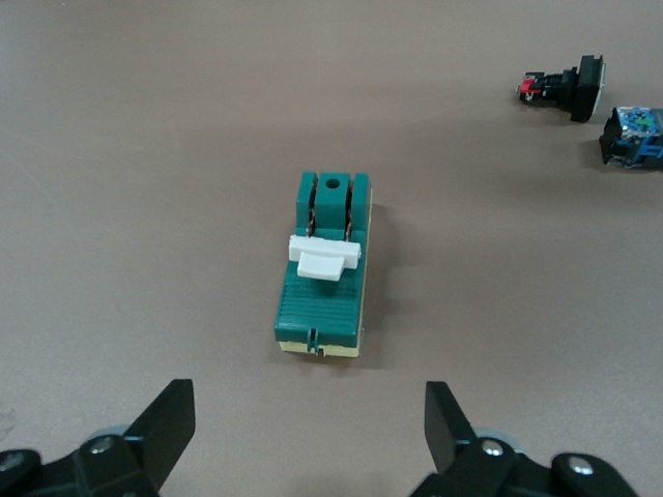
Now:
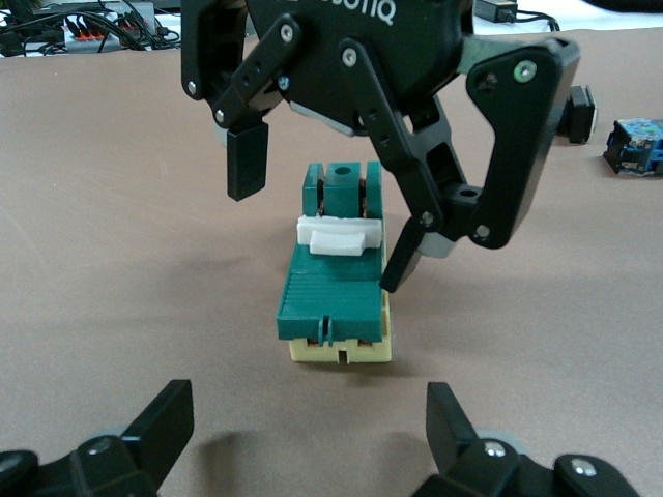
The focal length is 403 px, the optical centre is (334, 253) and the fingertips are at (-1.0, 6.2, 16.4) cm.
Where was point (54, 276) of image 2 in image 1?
[87, 259]
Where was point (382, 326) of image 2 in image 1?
[358, 336]
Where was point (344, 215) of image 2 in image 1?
[330, 234]
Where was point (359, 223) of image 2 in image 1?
[341, 247]
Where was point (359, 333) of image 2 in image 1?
[340, 342]
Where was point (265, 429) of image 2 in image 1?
[261, 423]
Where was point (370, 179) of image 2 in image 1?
[356, 196]
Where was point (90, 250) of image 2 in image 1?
[115, 232]
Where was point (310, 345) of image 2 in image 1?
[298, 342]
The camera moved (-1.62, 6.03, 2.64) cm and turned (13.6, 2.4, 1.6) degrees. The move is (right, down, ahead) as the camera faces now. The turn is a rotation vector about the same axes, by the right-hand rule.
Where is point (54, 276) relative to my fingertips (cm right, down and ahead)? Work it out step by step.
In image 1: (87, 259)
Lens distortion: small
Corrected for the turn = (87, 259) rotated by (-13.6, -2.4, -1.6) degrees = (55, 366)
Shift in y = 366 - 276 = 90 px
Pixels from centre = 366 - 253 = 113 px
Depth = (focal length * move down - pixels from centre * move ahead) / shift = (403 * 6.03 - 113 * 2.64) / 90 = (2430.09 - 298.32) / 90 = 2131.77 / 90 = 23.7 cm
Right of the camera ≈ -16.7 cm
Down from the camera ≈ 1.4 cm
From the fingertips = (right, down, depth) - fingertips = (-16.7, 1.4, 23.7) - (-1.0, 6.2, 16.4) = (-15.7, -4.8, 7.3) cm
Between the fingers? no
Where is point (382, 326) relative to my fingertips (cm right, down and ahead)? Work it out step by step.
In image 1: (358, 336)
Lens distortion: small
Corrected for the turn = (358, 336) rotated by (-13.6, -2.4, -1.6) degrees = (346, 442)
Shift in y = 442 - 326 = 116 px
Pixels from centre = 442 - 253 = 189 px
Depth = (focal length * move down - pixels from centre * move ahead) / shift = (403 * 6.03 - 189 * 2.64) / 116 = (2430.09 - 498.96) / 116 = 1931.13 / 116 = 16.6 cm
Right of the camera = (x - centre x) * depth / focal length = (382 - 334) * 16.6 / 403 = 2.0 cm
Down from the camera = (y - centre y) * depth / focal length = (326 - 253) * 16.6 / 403 = 3.0 cm
From the fingertips = (right, down, depth) - fingertips = (2.0, 3.0, 16.6) - (-1.0, 6.2, 16.4) = (3.0, -3.2, 0.2) cm
Between the fingers? no
